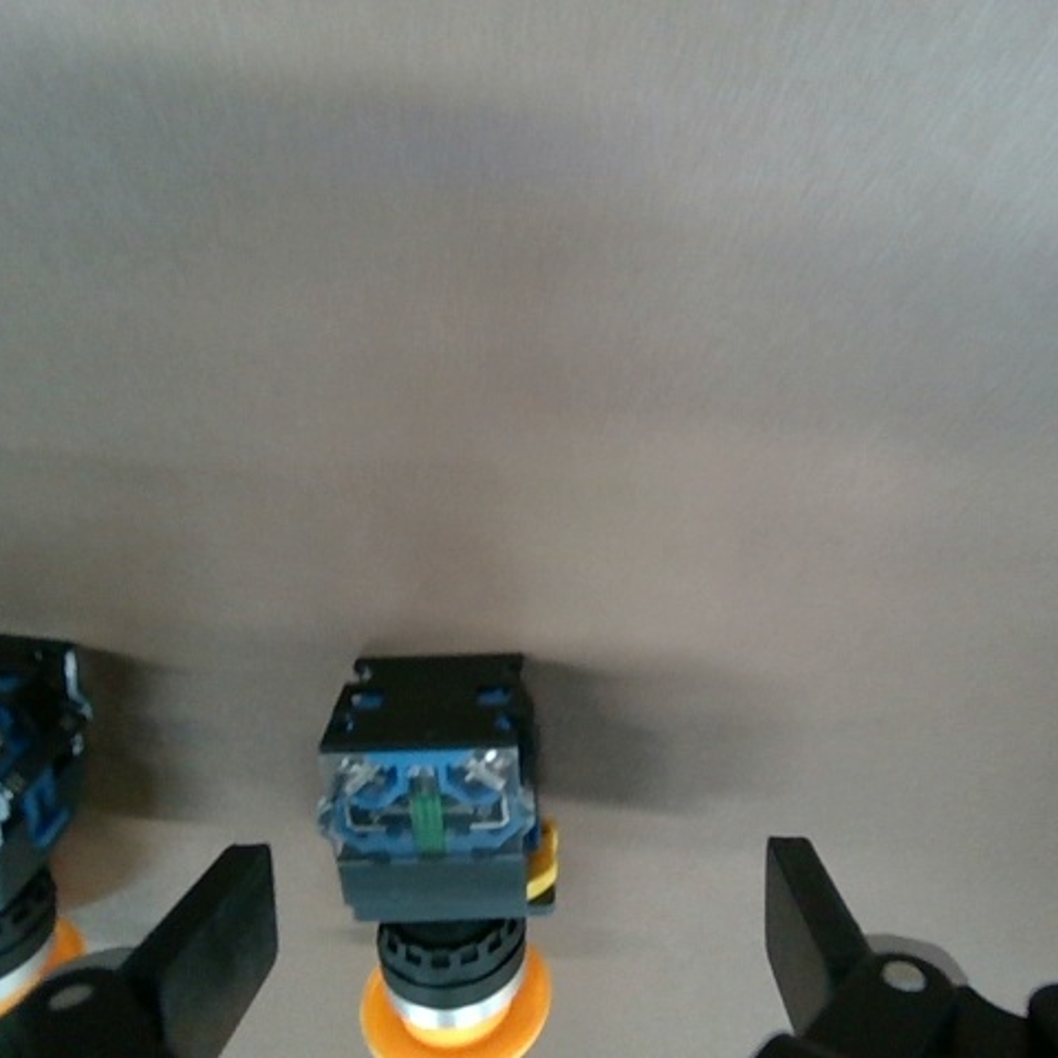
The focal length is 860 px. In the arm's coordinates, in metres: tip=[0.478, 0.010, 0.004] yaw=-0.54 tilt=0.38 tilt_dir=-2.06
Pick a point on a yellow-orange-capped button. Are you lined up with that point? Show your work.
Yellow-orange-capped button: pixel (433, 814)
Going straight down, the gripper lands at: (524, 861)
Offset right in the picture ~ -0.013 m
Offset up in the picture ~ 0.024 m
Picture right, in the arm's axes = (cos(yaw), sin(yaw)) = (cos(-0.54), sin(-0.54)) = (0.858, -0.514)
Picture up, in the arm's axes = (-sin(yaw), cos(yaw)) = (0.514, 0.858)
Move = offset right * picture right + offset up * picture up = -0.013 * (0.858, -0.514) + 0.024 * (0.514, 0.858) = (0.001, 0.027) m
Goal = tip + move = (0.478, 0.010) + (0.001, 0.027) = (0.479, 0.037) m
Length of the move = sqrt(0.001**2 + 0.027**2) = 0.027 m
Lined up (within 0.02 m)? 0.027 >= 0.02, so no
